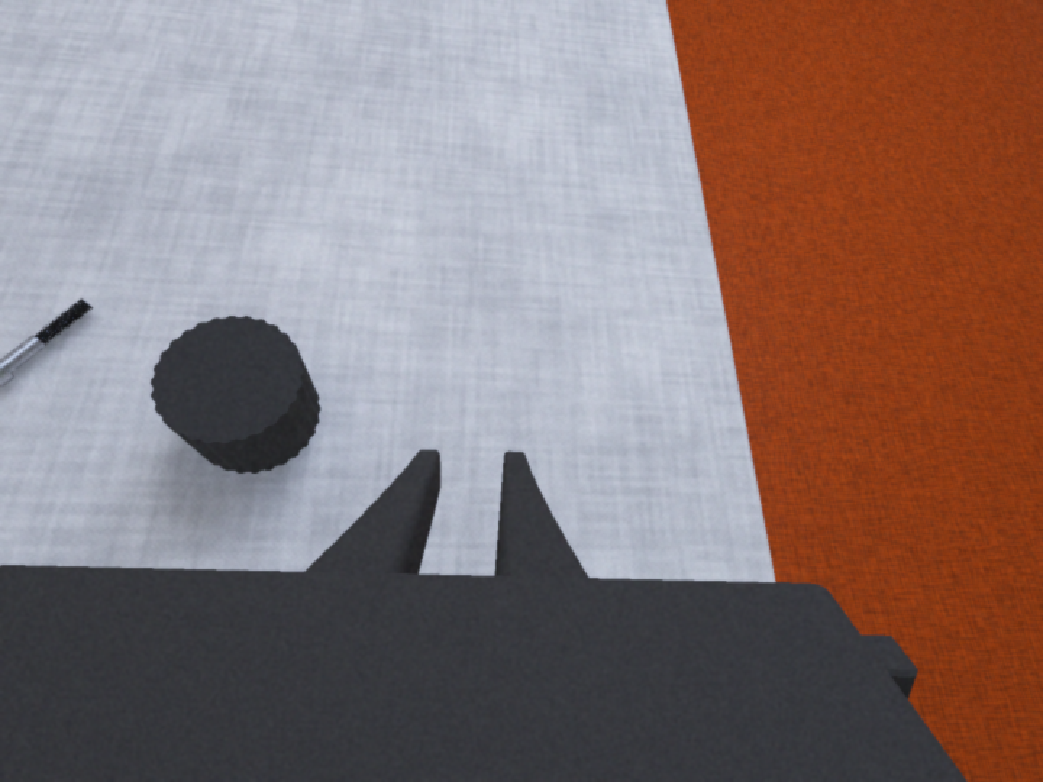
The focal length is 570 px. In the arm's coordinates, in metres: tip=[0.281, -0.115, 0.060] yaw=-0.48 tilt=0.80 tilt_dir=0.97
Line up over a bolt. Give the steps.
Bolt: at (39, 341)
Where the gripper would land if lowered vertically: (460, 526)
Offset right in the picture ≈ -0.136 m
Offset up in the picture ≈ 0.050 m
Picture right, in the arm's axes = (cos(yaw), sin(yaw)) = (cos(-0.48), sin(-0.48)) = (0.887, -0.462)
Picture up, in the arm's axes = (-sin(yaw), cos(yaw)) = (0.462, 0.887)
Move = offset right × picture right + offset up × picture up = -0.136 × (0.887, -0.462) + 0.050 × (0.462, 0.887) = (-0.098, 0.107) m
Goal = tip + move = (0.281, -0.115) + (-0.098, 0.107) = (0.183, -0.008) m
Length of the move = √((-0.098)² + 0.107²) = 0.145 m
Already lined up (within 0.02 m)? 0.145 ≥ 0.02, so no
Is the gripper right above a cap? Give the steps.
Cap: at (236, 394)
Where the gripper would land if lowered vertically: (460, 526)
Offset right in the picture ≈ -0.065 m
Offset up in the picture ≈ 0.027 m
Picture right, in the arm's axes = (cos(yaw), sin(yaw)) = (cos(-0.48), sin(-0.48)) = (0.887, -0.462)
Picture up, in the arm's axes = (-sin(yaw), cos(yaw)) = (0.462, 0.887)
Move = offset right × picture right + offset up × picture up = -0.065 × (0.887, -0.462) + 0.027 × (0.462, 0.887) = (-0.045, 0.054) m
Goal = tip + move = (0.281, -0.115) + (-0.045, 0.054) = (0.236, -0.061) m
Length of the move = √((-0.045)² + 0.054²) = 0.070 m
Lined up (within 0.02 m)? 0.070 ≥ 0.02, so no
